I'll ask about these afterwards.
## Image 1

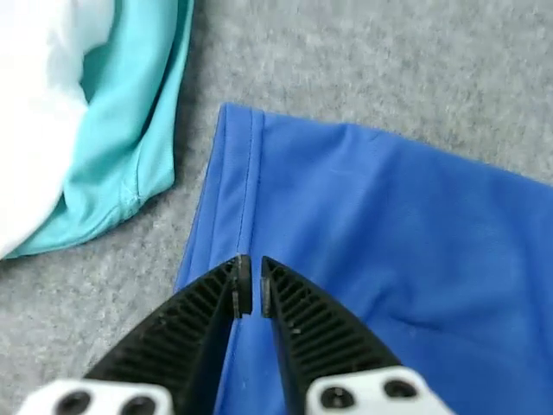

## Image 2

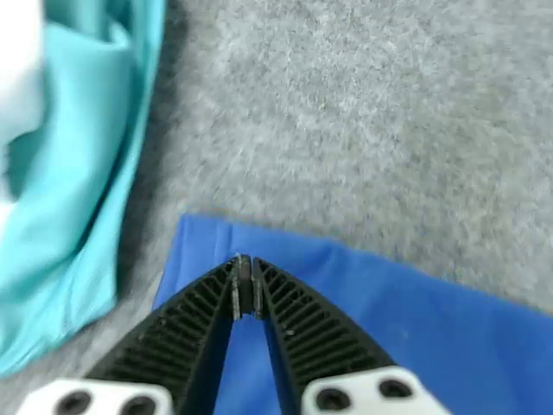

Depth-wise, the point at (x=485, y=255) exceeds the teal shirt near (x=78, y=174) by 1.6 inches.
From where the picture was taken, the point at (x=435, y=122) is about 6.6 inches away.
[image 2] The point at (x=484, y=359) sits 6.7 inches from the camera.
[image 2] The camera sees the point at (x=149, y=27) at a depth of 5.3 inches.
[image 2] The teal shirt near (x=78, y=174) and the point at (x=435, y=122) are 5.6 inches apart.
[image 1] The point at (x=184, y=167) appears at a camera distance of 7.7 inches.
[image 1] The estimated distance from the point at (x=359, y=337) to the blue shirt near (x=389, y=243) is 3.6 inches.
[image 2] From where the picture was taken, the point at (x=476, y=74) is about 6.7 inches away.
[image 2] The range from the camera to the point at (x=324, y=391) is 2.9 inches.
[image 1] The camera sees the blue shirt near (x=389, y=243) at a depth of 6.8 inches.
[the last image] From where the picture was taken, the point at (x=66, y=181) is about 5.2 inches away.
